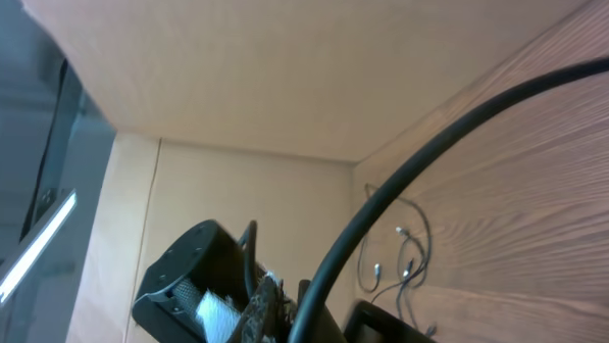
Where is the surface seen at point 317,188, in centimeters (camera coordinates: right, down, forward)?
(4.6, 5.9, 116.1)

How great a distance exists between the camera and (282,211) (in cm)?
110.5

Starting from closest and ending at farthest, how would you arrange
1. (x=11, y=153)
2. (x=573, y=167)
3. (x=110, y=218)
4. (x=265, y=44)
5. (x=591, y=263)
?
(x=591, y=263)
(x=573, y=167)
(x=265, y=44)
(x=110, y=218)
(x=11, y=153)

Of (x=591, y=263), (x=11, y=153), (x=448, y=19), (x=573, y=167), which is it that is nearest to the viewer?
(x=591, y=263)

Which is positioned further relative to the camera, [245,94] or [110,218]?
[110,218]

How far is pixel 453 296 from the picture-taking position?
61.9 cm

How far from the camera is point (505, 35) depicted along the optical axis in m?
0.501

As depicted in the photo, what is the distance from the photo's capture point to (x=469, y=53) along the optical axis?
544 millimetres

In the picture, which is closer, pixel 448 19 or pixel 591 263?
pixel 591 263

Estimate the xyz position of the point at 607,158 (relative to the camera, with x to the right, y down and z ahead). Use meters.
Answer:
(0.358, -0.015, 0.399)

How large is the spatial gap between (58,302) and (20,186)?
2.992ft

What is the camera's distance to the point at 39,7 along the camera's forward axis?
47.5 cm

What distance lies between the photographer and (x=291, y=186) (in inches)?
44.68

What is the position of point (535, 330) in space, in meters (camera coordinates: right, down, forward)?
(0.319, 0.220, 0.462)

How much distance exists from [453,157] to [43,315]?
9.513ft

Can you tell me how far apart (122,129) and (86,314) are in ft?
1.702

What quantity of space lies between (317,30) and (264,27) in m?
0.080

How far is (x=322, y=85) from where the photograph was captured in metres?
0.655

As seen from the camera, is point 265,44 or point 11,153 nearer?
point 265,44

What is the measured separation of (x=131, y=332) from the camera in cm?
90.0

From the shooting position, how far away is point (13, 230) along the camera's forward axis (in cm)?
232.4

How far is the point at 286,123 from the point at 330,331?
79.3cm

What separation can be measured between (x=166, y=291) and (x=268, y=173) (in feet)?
3.120
